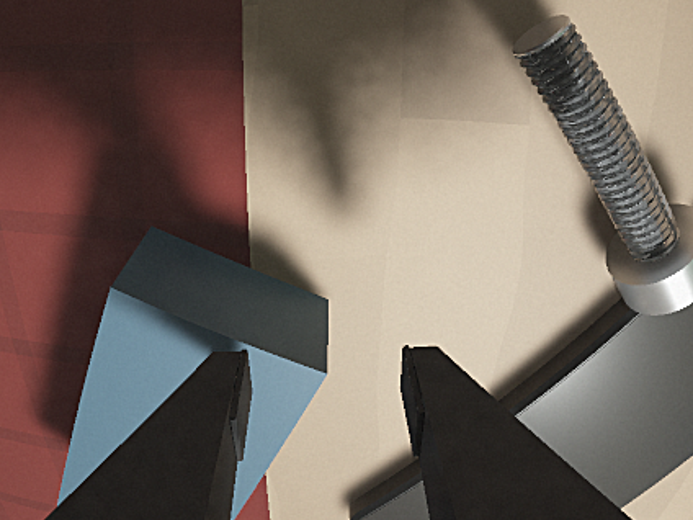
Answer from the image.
fingertip aim correction toward the phone ... right 8.1 centimeters and down 2.4 centimeters
forward reach from the fingertips to the block at (177, 331) ... 0.5 centimeters
lateral move to align with the block at (177, 331) ... left 2.5 centimeters
gripper translation to the bolt ... right 5.3 centimeters, up 3.0 centimeters and forward 1.1 centimeters
lateral correction for the point at (688, 192) ... right 8.2 centimeters
the phone forward offset from the gripper tips along the approach axis ... 1.9 centimeters
gripper tip distance to the point at (26, 421) ... 10.6 centimeters
end effector approach distance the point at (688, 192) ... 2.6 centimeters
